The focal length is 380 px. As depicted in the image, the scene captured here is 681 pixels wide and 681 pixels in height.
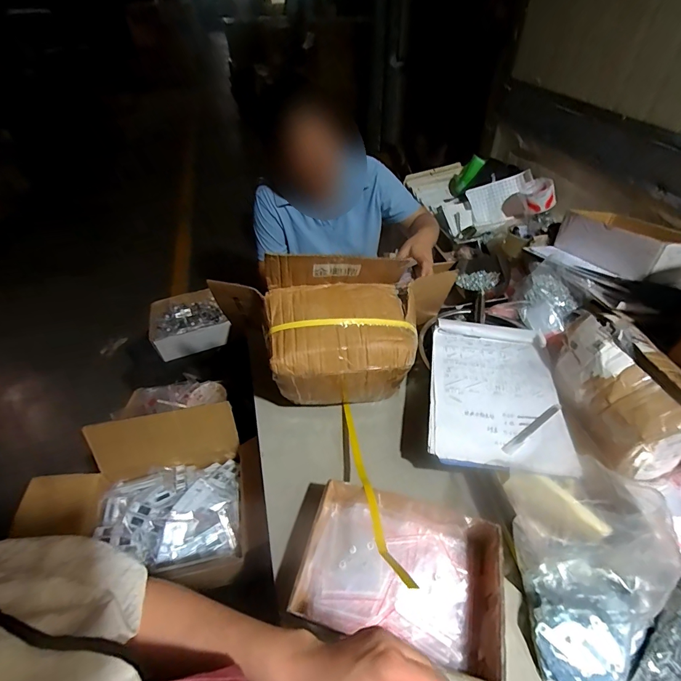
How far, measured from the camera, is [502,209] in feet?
3.905

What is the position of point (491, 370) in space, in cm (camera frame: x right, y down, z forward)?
(27.6, 5.6, 68.9)

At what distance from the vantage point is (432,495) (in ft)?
1.958

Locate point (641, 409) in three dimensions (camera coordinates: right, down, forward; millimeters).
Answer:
(432, 99, 539)

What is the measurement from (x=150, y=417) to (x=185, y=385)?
1.034 feet

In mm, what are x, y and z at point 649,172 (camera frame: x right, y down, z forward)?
(706, -384, 857)

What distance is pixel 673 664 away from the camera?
42.7 cm

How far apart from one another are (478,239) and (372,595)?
101.1 centimetres

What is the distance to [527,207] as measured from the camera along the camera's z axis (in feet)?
3.660

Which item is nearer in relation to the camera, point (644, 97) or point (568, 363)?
point (568, 363)

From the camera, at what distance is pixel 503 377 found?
2.228ft

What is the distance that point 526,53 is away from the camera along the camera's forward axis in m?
1.134

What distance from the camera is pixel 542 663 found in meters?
0.451

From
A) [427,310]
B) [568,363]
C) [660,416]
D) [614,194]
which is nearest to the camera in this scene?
[660,416]

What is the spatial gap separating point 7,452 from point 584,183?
8.205 feet

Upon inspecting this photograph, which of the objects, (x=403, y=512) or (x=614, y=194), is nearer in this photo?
(x=403, y=512)

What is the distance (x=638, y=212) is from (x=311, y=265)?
801 mm

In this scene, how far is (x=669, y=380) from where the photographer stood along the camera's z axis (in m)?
0.557

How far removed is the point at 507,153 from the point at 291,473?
1.262 meters

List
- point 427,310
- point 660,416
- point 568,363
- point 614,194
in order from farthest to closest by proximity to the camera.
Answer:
point 614,194
point 427,310
point 568,363
point 660,416

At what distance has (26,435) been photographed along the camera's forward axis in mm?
1754

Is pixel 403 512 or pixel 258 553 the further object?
pixel 258 553

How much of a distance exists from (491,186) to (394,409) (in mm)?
860
